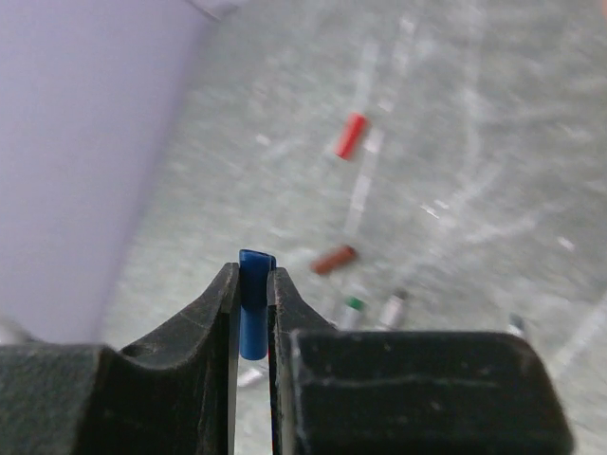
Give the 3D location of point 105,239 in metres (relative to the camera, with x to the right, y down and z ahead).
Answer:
(-0.358, 0.022, 0.718)

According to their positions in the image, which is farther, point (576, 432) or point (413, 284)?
point (413, 284)

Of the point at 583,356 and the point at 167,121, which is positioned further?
the point at 167,121

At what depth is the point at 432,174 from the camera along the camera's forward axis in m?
0.322

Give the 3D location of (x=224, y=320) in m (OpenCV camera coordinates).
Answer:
(-0.019, 0.022, 0.098)

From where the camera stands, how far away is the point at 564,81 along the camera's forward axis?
273 mm

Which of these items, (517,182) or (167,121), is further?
(167,121)

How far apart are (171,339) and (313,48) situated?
1.567 ft

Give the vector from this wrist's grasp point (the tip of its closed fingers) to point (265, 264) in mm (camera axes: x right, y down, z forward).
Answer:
(3, -4, 0)

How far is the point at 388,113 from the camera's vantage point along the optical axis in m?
0.374

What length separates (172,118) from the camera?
0.777 meters

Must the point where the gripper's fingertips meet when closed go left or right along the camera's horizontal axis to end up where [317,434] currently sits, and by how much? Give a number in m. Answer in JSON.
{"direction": "right", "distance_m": 0.018}

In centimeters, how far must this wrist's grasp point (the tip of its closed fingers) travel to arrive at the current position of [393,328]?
18.4

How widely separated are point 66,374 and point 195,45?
87.0 centimetres

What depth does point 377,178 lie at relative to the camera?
359 millimetres

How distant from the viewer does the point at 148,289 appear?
0.619 m

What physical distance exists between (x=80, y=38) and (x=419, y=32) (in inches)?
22.66

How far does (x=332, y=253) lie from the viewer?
1.211 ft

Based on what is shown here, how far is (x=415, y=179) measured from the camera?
0.331 metres

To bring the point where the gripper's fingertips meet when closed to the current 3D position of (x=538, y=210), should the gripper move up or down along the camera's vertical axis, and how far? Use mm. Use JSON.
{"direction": "up", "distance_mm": 28}

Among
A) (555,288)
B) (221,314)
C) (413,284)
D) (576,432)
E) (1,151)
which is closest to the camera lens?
(221,314)

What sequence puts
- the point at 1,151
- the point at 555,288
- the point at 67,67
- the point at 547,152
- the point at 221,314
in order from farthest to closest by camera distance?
the point at 67,67 → the point at 1,151 → the point at 547,152 → the point at 555,288 → the point at 221,314

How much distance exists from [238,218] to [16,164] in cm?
40.7

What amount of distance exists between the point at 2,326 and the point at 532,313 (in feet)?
0.913

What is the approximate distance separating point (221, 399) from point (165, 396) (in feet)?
0.149

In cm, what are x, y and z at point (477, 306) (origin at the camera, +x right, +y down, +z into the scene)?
(11.0, 5.0, 26.9)

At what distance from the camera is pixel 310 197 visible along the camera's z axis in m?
0.414
